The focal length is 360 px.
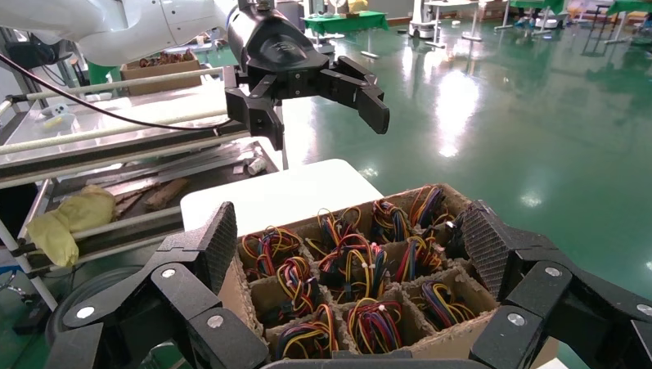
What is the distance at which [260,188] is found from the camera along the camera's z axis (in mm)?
1150

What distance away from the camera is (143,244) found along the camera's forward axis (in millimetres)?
1538

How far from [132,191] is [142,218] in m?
0.313

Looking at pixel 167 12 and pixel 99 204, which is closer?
pixel 167 12

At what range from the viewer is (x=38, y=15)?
0.445m

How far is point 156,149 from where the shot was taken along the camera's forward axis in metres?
1.342

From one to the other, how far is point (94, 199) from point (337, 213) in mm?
1368

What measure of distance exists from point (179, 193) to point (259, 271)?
4.372 feet

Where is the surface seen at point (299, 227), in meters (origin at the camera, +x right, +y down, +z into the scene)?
(-0.041, 0.067, 0.558)

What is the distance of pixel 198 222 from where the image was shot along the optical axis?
39.76 inches

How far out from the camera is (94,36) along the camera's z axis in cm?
49.7

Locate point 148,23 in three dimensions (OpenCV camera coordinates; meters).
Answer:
(-0.251, -0.228, 0.505)

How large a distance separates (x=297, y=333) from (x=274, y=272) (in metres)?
0.110

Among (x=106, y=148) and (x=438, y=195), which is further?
(x=106, y=148)

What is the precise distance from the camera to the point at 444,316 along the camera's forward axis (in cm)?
43.3

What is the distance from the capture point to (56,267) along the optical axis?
139.5 cm

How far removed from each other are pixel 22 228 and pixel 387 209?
1570mm

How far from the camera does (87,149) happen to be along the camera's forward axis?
1.243m

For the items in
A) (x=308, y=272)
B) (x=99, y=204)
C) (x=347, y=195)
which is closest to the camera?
(x=308, y=272)

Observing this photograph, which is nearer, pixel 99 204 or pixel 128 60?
pixel 128 60

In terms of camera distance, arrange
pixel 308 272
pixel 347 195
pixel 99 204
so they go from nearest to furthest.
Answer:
1. pixel 308 272
2. pixel 347 195
3. pixel 99 204

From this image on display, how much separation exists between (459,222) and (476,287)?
10.3cm

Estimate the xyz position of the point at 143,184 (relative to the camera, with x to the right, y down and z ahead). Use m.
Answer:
(-0.914, 0.001, 1.781)
